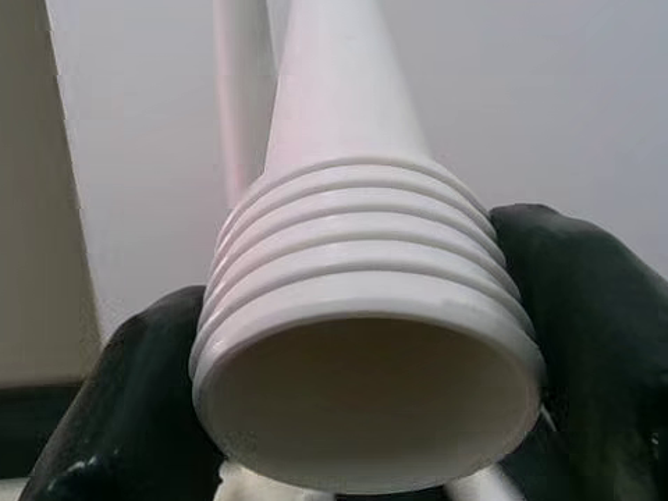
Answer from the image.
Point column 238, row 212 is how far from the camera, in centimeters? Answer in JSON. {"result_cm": 8}
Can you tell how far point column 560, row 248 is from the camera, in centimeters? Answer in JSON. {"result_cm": 7}
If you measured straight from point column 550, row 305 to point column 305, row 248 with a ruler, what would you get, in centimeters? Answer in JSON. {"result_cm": 3}
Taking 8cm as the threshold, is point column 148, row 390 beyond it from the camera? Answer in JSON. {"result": false}
